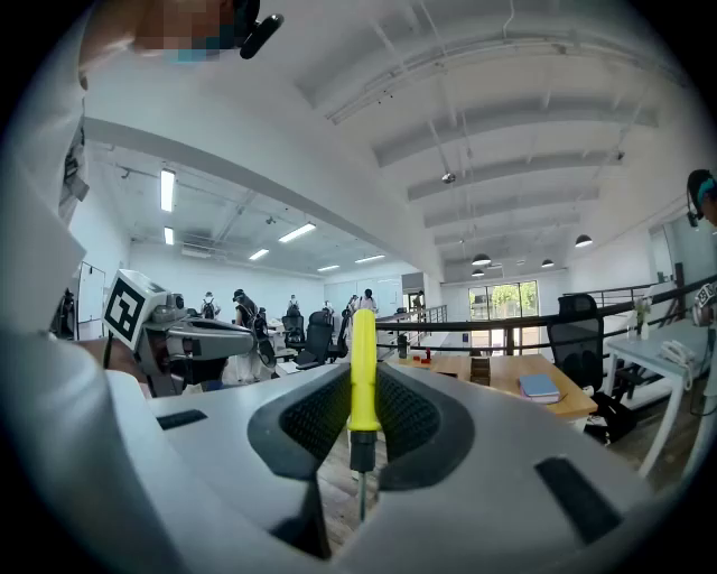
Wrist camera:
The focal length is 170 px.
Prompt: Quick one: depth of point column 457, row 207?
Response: 4.22 metres

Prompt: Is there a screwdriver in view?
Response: yes

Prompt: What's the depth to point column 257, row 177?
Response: 1.08 metres

